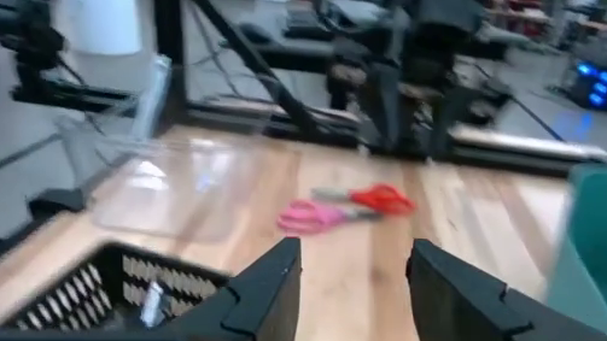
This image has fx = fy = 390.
**Depth to the surface at (380, 270), please.
[A] 37 cm [B] 20 cm**
A

**Depth to the surface at (555, 5), please.
[A] 527 cm [B] 291 cm**
A

**Camera distance of the surface at (210, 213)?
[A] 38 cm [B] 25 cm [C] 56 cm [D] 17 cm**
A

**Depth-wise, how much farther is the surface at (593, 123) than the surface at (298, 35)?
[A] 268 cm [B] 436 cm [C] 165 cm**
A

**How much distance separates the camera from the surface at (217, 181)?
[A] 19 cm [B] 36 cm**
B

**Can you tell how far the surface at (357, 65) is from the camera?
[A] 10 cm [B] 74 cm [C] 38 cm [D] 20 cm**
C

